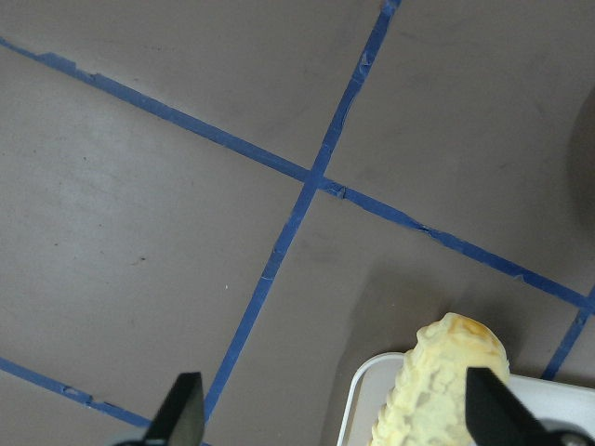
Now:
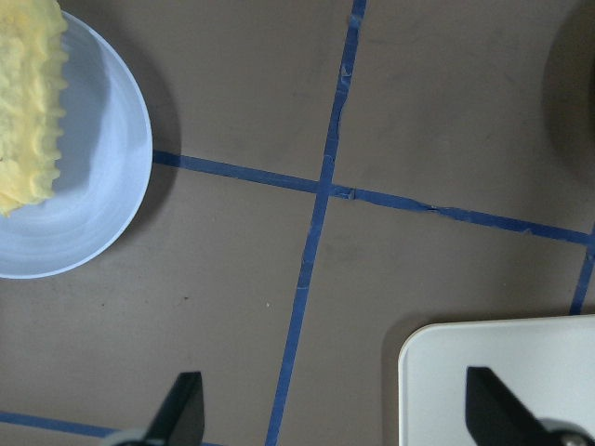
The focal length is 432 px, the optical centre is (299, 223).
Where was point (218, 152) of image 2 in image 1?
[211, 114]
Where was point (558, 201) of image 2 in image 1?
[560, 253]
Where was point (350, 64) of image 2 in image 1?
[372, 53]
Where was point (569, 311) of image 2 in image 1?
[541, 374]
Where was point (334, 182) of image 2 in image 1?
[326, 175]
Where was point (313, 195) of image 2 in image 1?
[301, 184]
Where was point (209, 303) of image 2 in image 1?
[166, 270]
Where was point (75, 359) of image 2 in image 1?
[16, 293]
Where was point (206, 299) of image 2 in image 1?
[164, 265]
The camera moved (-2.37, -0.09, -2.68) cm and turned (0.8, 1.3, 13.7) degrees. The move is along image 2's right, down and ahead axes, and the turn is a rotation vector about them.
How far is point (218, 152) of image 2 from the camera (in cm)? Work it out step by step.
In image 1: (211, 114)
Lens distortion: small
With the camera's turn undone = (211, 114) rotated by (-0.8, -1.3, -13.7) degrees = (178, 145)
Parallax in x = 178 - 218 = -40 px
Pixels from centre = 178 - 299 = -121 px
Depth = (focal length * move right - pixels from centre * move ahead) / parallax = (432 * (-2.37) - (-121) * (-2.68)) / (-40) = (-1023.84 - 324.28) / (-40) = -1348.12 / (-40) = 33.7 cm
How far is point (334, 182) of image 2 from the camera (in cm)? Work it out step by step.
In image 1: (326, 175)
Lens distortion: small
With the camera's turn undone = (326, 175) rotated by (-0.8, -1.3, -13.7) degrees = (305, 177)
Parallax in x = 305 - 334 = -29 px
Pixels from centre = 305 - 299 = 6 px
Depth = (focal length * move right - pixels from centre * move ahead) / parallax = (432 * (-2.37) - 6 * (-2.68)) / (-29) = (-1023.84 - (-16.08)) / (-29) = -1007.76 / (-29) = 34.8 cm
